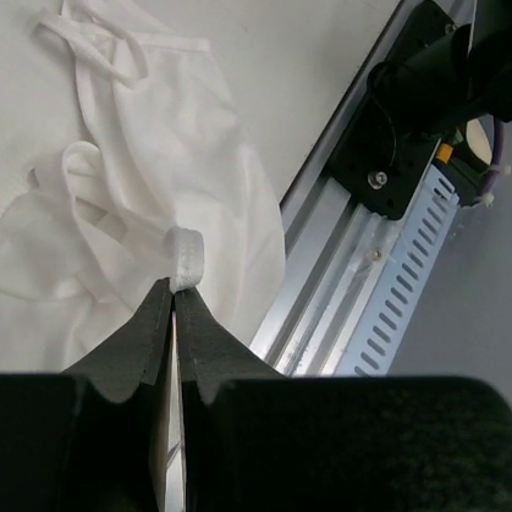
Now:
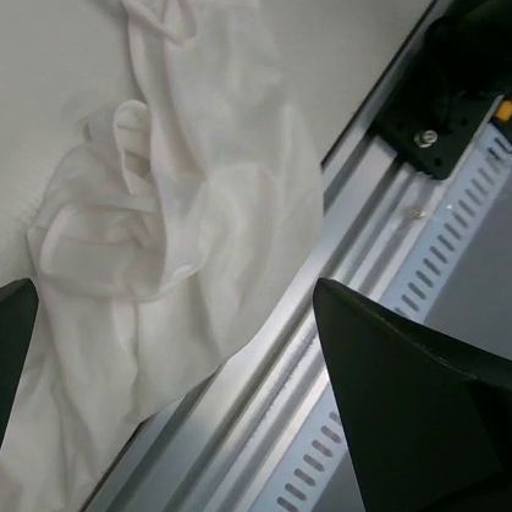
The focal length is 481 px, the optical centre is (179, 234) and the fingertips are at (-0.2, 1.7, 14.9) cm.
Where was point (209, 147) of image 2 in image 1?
[167, 189]
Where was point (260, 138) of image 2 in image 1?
[220, 180]
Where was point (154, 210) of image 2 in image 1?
[109, 260]
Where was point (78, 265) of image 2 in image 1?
[24, 326]
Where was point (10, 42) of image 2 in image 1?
out of view
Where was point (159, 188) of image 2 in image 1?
[115, 235]
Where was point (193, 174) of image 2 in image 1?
[151, 218]
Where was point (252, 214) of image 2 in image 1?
[215, 258]
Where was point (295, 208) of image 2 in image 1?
[258, 251]
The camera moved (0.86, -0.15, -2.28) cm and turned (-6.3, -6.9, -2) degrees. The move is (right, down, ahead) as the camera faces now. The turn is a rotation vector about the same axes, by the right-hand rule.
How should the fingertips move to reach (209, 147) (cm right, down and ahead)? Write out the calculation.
Match in image 1: (167, 189)
Lens distortion: small
Corrected for the turn = (167, 189) rotated by (6.3, 6.9, 2) degrees = (228, 135)
Shift in x = 228 − 209 = 19 px
Pixels from centre = 228 − 179 = 49 px
Depth = (focal length × move right − pixels from centre × move ahead) ÷ shift = (481 × 0.86 − 49 × (-2.28)) ÷ 19 = (413.66 − (-111.72)) ÷ 19 = 525.38 ÷ 19 = 27.7 cm
Right of the camera = (x − centre x) × depth ÷ focal length = (209 − 179) × 27.7 ÷ 481 = 1.7 cm
Down from the camera = (y − centre y) × depth ÷ focal length = (147 − 234) × 27.7 ÷ 481 = -5.0 cm
Offset = (right, down, depth) − fingertips = (1.7, -5.0, 27.7) − (-0.2, 1.7, 14.9) = (1.9, -6.7, 12.8) cm
Between the fingers? no
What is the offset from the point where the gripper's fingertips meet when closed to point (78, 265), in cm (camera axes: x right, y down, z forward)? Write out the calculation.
Match in image 1: (24, 326)
Lens distortion: small
Corrected for the turn = (24, 326) rotated by (6.3, 6.9, 2) degrees = (86, 266)
Shift in x = 86 − 78 = 8 px, too small to triangulate
Estimated depth ≈ 27.7 cm
Right of the camera = (x − centre x) × depth ÷ focal length = (78 − 179) × 27.7 ÷ 481 = -5.8 cm
Down from the camera = (y − centre y) × depth ÷ focal length = (265 − 234) × 27.7 ÷ 481 = 1.8 cm
Offset = (right, down, depth) − fingertips = (-5.8, 1.8, 27.7) − (-0.2, 1.7, 14.9) = (-5.6, 0.1, 12.8) cm
Between the fingers? no
